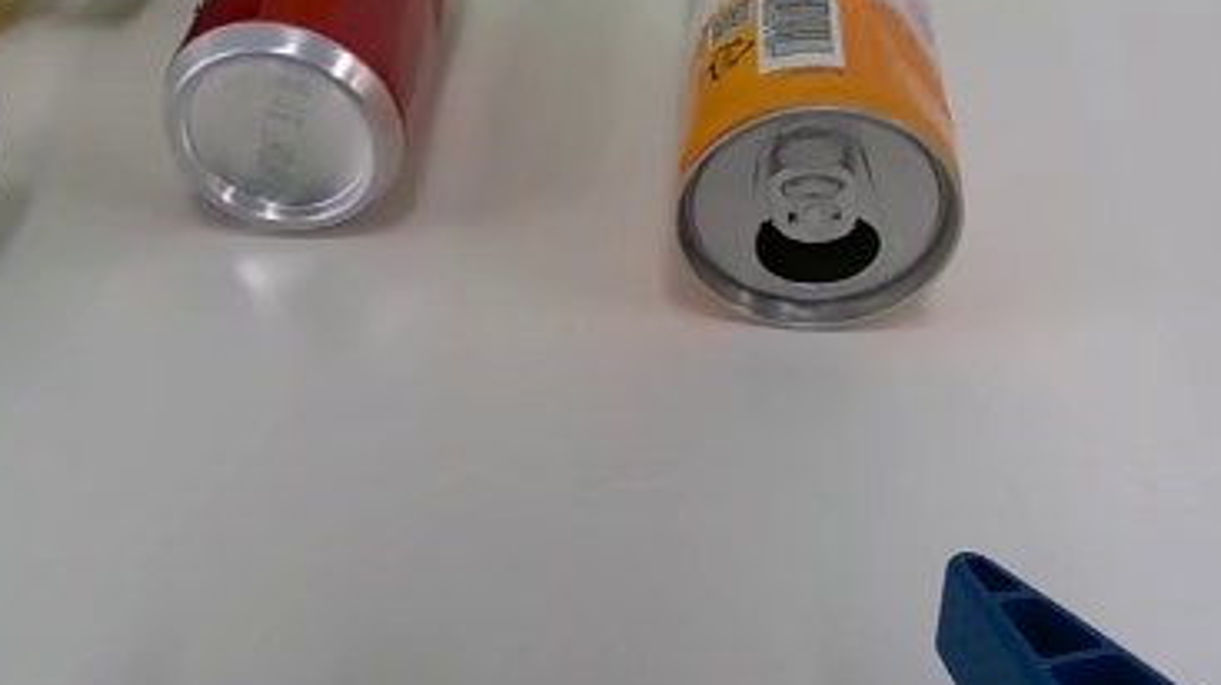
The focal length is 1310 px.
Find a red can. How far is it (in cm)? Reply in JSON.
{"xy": [317, 21], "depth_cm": 25.9}
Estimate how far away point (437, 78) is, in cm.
33.6
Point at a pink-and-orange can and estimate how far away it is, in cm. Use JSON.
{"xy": [810, 81], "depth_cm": 23.0}
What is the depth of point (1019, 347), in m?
0.251
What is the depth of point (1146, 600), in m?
0.207
